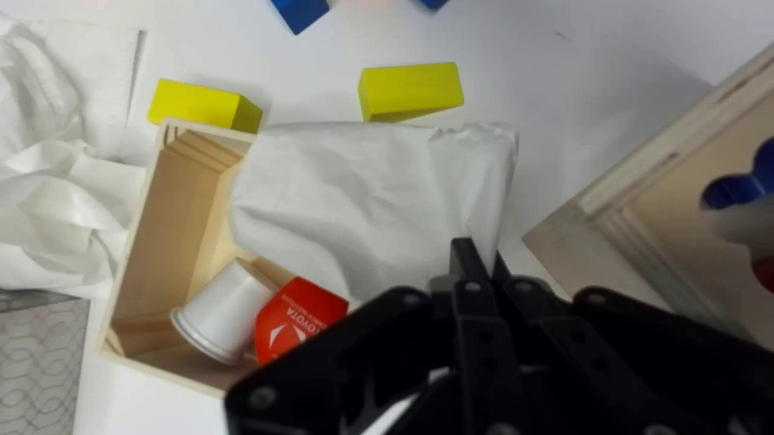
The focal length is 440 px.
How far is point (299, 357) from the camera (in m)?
0.097
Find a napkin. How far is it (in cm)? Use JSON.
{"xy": [369, 199], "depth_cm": 16.7}
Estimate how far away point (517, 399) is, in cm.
7.7
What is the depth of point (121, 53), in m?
0.318
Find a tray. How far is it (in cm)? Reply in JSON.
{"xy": [153, 242], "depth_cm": 24.5}
